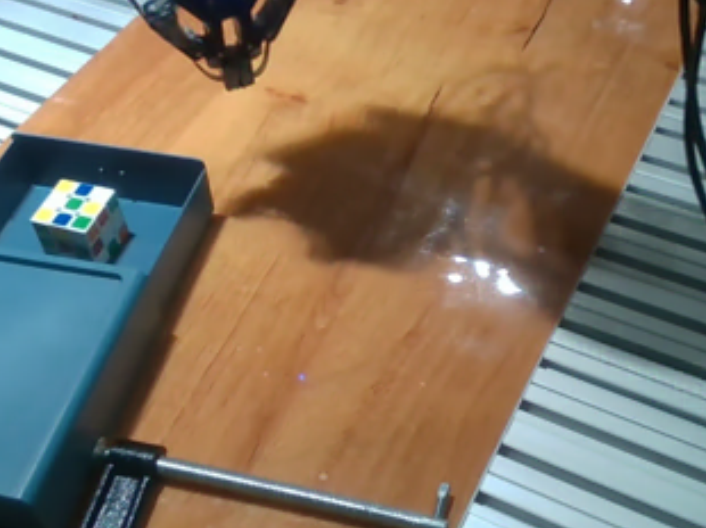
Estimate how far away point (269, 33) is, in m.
0.902
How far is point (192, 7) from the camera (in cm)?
85.9
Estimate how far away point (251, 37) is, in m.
0.900
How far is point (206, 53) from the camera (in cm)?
90.0
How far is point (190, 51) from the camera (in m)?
0.886
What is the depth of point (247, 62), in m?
0.918
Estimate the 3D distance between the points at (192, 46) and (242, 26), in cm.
4.6
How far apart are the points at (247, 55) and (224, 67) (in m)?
0.022
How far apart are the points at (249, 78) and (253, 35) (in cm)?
4.4
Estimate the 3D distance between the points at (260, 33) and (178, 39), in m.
0.072
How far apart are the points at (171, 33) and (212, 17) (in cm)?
3.7
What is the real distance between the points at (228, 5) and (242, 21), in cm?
1.8
